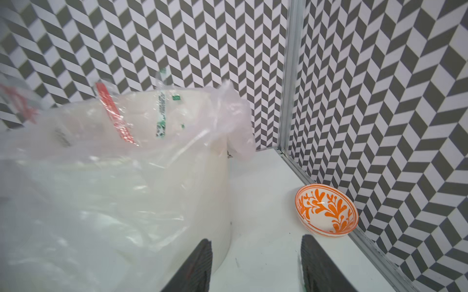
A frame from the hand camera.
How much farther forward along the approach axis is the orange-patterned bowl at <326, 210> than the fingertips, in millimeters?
219
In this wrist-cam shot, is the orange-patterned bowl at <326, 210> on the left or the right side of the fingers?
right
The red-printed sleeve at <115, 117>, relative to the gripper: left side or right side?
left
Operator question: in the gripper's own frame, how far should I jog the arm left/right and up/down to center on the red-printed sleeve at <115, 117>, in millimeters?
left: 181 and up: 27
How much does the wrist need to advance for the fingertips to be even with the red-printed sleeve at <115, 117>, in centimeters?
15.8
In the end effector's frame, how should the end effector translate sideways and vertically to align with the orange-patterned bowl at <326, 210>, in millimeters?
right: 183 and down: 191
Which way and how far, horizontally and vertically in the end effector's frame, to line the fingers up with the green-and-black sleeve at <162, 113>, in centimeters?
left: 13.2 and up: 2.4
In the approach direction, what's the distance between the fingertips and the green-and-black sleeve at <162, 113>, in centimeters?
19.2
